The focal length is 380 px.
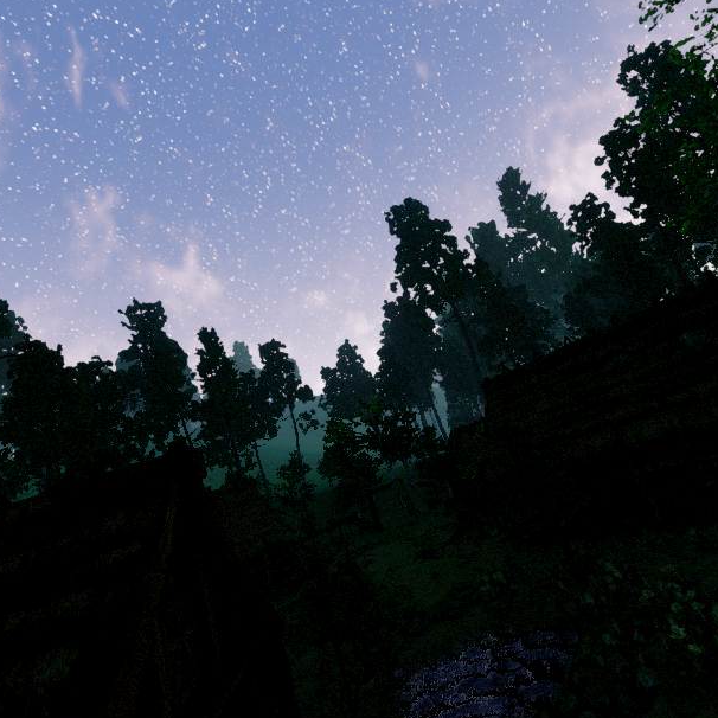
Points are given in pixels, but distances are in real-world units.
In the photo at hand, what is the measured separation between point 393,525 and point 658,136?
77.9 m

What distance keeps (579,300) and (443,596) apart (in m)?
70.9

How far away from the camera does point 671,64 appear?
60.0 meters

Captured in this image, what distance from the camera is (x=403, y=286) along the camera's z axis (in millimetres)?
79056

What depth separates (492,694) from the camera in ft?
36.5

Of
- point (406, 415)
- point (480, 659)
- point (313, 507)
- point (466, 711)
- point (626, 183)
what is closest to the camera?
point (466, 711)

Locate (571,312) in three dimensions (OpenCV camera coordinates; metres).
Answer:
(40.73, -9.03, 72.12)

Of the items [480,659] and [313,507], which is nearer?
[480,659]

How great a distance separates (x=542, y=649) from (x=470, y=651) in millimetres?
2536

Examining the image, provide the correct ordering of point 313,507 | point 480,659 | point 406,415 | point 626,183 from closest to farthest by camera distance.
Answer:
point 480,659, point 406,415, point 313,507, point 626,183

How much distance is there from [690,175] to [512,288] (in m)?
66.6

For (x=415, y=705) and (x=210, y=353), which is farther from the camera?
(x=210, y=353)

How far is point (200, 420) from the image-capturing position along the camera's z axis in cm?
6321

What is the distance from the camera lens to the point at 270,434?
69.8 metres

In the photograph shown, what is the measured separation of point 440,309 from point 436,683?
2441 inches

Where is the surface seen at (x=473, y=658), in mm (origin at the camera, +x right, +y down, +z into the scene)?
(3909, 10235, 13043)

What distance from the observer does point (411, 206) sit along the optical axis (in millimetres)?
79426

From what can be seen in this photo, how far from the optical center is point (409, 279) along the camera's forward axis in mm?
77033

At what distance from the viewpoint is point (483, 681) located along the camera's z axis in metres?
11.7

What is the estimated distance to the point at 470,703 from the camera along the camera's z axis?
11.3 metres

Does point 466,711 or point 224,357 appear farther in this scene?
point 224,357

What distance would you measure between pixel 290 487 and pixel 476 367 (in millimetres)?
44267

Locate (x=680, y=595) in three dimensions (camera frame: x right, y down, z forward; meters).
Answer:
(8.27, 6.07, 9.71)
